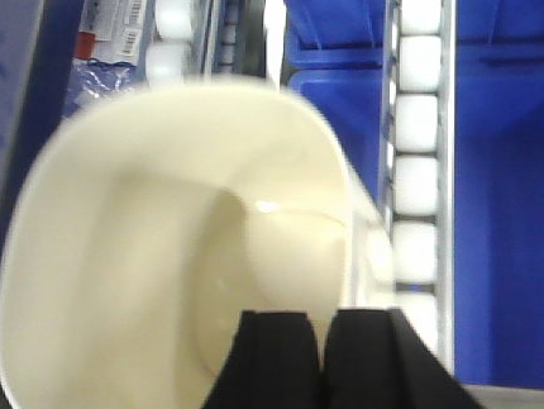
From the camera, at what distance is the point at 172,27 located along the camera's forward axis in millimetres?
380

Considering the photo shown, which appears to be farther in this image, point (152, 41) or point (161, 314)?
point (152, 41)

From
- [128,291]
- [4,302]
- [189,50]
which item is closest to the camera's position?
[4,302]

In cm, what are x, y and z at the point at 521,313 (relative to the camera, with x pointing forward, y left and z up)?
(75.0, -30.1, -13.2)

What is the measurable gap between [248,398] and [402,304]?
23.5cm

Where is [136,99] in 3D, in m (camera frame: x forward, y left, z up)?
(0.251, 0.053, 0.041)

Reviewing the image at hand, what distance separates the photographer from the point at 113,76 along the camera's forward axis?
2.894 feet

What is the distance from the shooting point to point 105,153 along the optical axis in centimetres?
27.0

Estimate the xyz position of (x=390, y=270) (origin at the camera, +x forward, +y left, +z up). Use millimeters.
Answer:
(306, -58, -32)

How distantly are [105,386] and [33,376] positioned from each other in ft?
0.109

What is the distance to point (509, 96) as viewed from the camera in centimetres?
73.8

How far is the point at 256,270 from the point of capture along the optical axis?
32.7 centimetres

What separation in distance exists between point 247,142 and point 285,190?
0.127 ft

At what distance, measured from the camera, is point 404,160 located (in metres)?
0.328

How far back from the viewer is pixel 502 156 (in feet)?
2.618

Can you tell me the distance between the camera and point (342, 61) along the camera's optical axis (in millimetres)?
752

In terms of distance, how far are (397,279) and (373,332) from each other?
0.218m

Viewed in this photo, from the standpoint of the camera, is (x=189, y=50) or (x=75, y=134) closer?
(x=75, y=134)

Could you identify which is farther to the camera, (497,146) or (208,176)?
(497,146)

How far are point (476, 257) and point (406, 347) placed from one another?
728 millimetres

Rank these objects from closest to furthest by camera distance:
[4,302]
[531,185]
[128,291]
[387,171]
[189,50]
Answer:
[4,302] → [128,291] → [387,171] → [189,50] → [531,185]

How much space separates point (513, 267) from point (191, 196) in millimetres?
571

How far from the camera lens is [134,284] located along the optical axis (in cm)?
28.0
